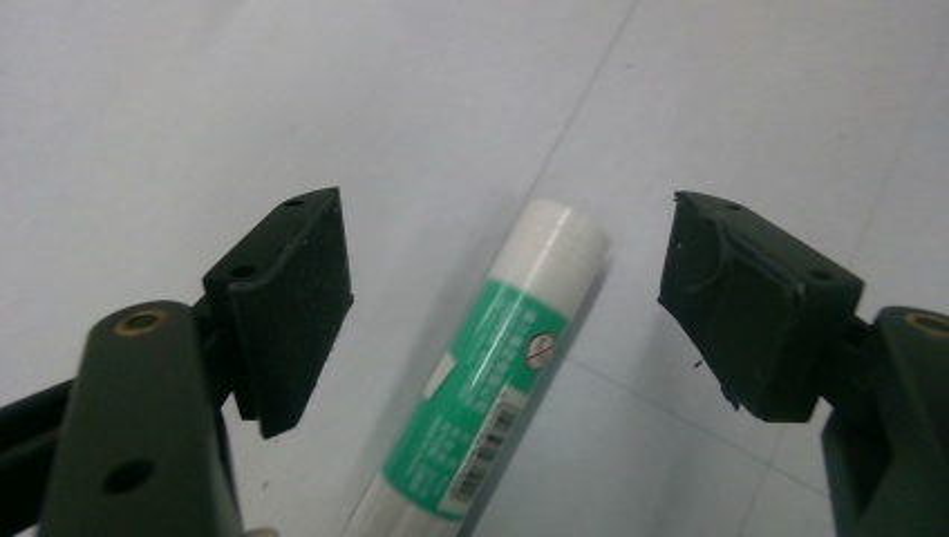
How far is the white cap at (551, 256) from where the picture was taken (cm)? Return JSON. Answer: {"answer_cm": 12}
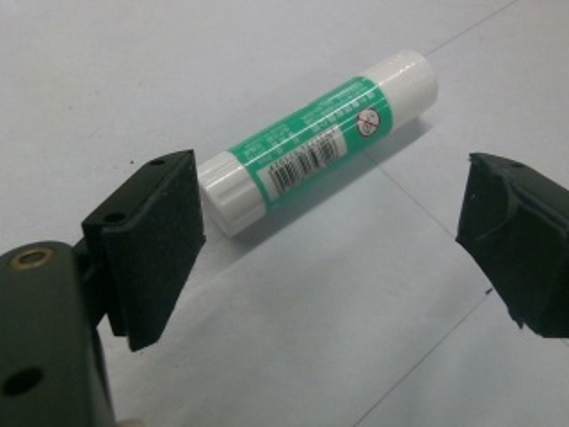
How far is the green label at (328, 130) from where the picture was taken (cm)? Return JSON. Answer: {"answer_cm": 13}
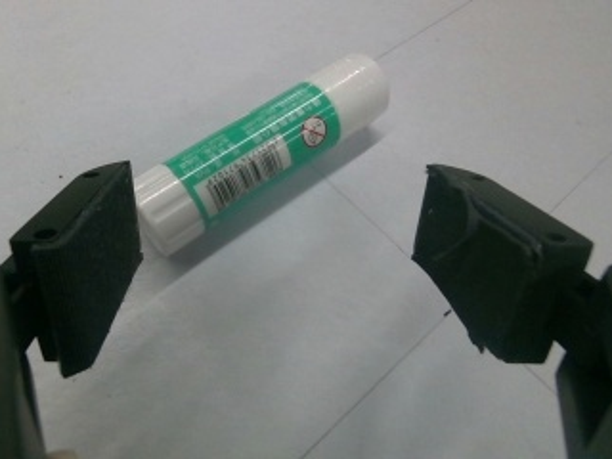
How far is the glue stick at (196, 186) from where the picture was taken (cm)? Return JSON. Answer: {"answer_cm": 12}
